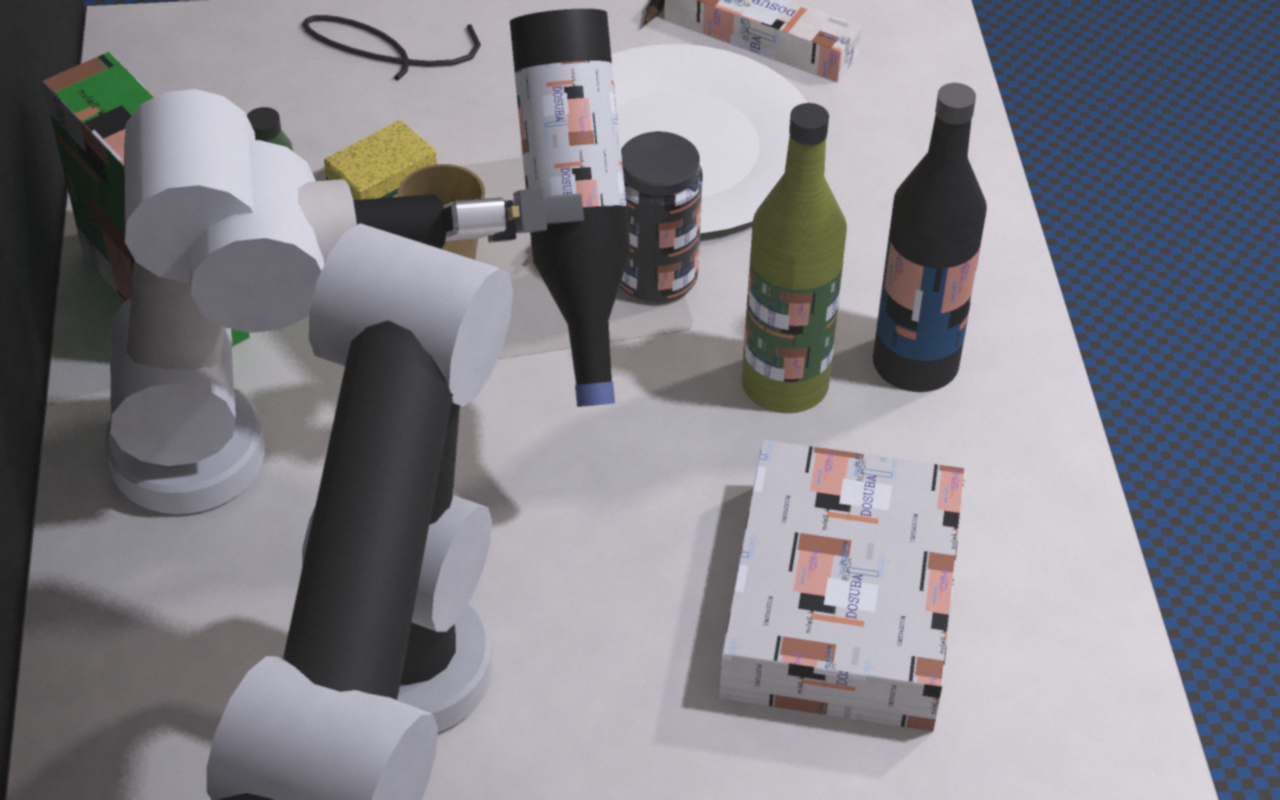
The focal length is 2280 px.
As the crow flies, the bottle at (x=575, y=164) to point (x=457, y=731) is 0.44 m.
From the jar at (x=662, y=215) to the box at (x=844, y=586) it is 0.38 m.
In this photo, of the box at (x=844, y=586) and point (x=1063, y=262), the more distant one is point (x=1063, y=262).
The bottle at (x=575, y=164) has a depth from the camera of 1.73 m.
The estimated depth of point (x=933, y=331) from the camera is 1.91 m.
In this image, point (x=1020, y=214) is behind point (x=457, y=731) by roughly 0.39 m.
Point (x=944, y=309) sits 1.89 m from the camera.
